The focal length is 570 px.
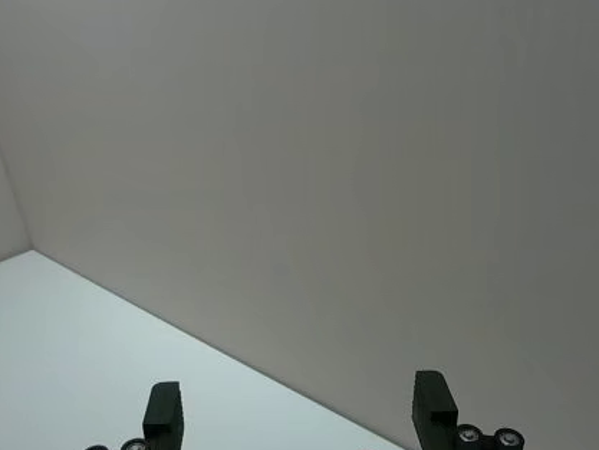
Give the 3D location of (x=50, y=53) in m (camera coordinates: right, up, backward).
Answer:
(-0.273, 0.188, -0.612)

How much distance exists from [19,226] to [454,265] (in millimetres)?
728

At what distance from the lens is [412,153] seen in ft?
1.130

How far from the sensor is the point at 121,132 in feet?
1.883

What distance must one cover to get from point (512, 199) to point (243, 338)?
326 mm

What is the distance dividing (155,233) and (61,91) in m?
0.198

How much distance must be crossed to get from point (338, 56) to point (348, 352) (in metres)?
0.232

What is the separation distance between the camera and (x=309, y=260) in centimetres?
45.0

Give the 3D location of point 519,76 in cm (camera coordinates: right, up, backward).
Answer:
(10.9, 7.3, -28.3)

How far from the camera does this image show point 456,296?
1.186ft

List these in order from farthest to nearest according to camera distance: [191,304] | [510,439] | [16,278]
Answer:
[16,278], [191,304], [510,439]

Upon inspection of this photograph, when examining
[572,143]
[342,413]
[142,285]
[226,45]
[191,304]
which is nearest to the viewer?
[572,143]

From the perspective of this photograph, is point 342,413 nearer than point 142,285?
Yes

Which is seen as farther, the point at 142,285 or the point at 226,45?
the point at 142,285

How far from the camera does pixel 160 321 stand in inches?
25.69

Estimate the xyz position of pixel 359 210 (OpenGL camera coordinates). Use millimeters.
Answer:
(41, 10, -392)

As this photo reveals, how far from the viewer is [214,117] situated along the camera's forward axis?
46.6 cm

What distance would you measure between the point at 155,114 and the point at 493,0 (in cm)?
33.3

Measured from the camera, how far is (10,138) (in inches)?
31.10

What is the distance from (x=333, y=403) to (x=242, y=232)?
0.555 ft

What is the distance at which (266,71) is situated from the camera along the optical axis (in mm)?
405

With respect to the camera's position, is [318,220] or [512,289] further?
[318,220]

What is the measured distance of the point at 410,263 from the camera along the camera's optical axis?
378 mm
